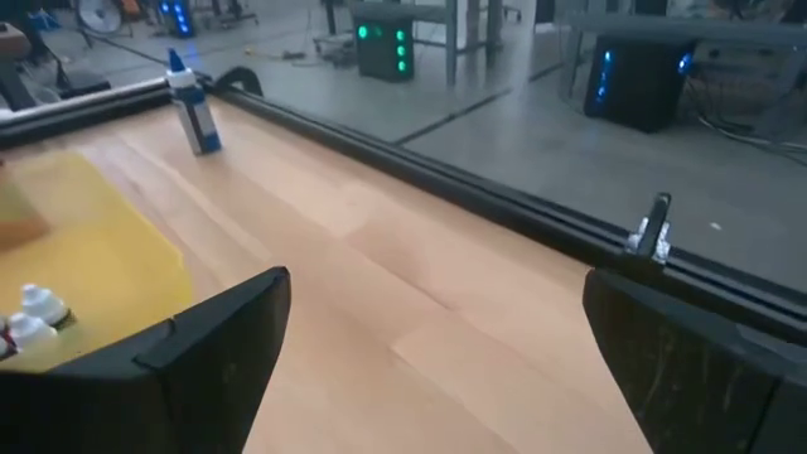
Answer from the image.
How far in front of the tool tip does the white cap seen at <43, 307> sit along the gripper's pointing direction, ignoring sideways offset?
0.110 metres
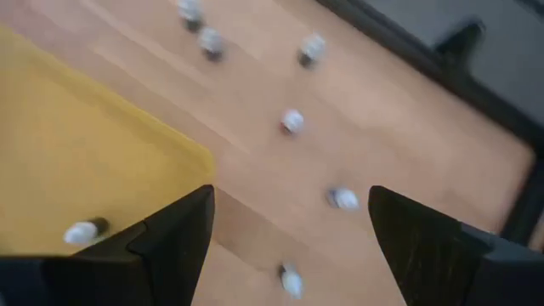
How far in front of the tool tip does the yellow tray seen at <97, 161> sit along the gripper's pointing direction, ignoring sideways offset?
0.158 metres
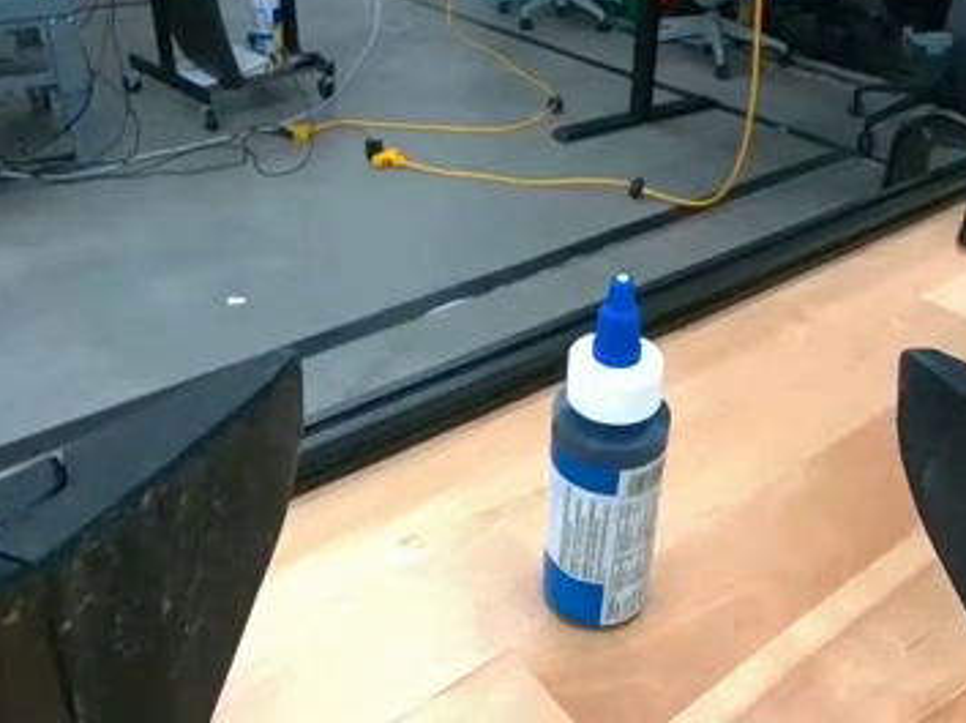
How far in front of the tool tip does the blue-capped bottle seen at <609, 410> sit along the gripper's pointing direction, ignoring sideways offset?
0.117 metres
